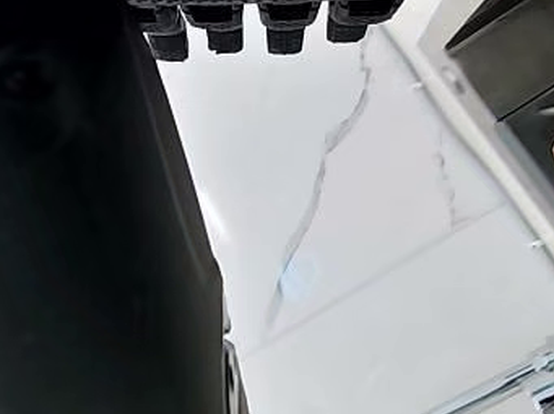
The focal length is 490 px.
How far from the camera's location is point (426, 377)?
1.908 ft

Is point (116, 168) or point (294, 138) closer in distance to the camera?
point (116, 168)

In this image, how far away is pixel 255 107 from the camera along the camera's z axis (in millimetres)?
576

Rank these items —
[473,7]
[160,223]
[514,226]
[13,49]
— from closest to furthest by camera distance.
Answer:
1. [13,49]
2. [160,223]
3. [473,7]
4. [514,226]

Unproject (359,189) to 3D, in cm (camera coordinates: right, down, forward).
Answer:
(9.4, -2.1, 56.8)

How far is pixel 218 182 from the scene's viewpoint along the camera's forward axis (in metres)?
0.595

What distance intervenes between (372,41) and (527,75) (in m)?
0.206

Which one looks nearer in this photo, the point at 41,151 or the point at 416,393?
the point at 41,151

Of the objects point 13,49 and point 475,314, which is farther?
point 475,314

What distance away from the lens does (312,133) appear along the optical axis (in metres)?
0.568

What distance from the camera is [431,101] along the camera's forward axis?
0.542 m

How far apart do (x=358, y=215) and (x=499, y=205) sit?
0.148 meters

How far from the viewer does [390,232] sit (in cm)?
56.9

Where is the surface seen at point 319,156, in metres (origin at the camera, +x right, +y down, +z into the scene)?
(0.049, -0.059, 0.571)

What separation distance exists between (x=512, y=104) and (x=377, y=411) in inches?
14.97

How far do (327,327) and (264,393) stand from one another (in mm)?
114

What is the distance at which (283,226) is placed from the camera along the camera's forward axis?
0.588 m

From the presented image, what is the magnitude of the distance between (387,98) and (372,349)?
285 millimetres

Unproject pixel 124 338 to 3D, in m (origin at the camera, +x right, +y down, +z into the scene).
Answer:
(-0.020, 0.017, 0.065)

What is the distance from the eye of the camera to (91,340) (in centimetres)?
6.3

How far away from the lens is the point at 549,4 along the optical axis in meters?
0.359

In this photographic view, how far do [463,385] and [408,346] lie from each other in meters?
0.068

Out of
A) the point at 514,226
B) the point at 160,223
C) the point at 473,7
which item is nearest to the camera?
the point at 160,223
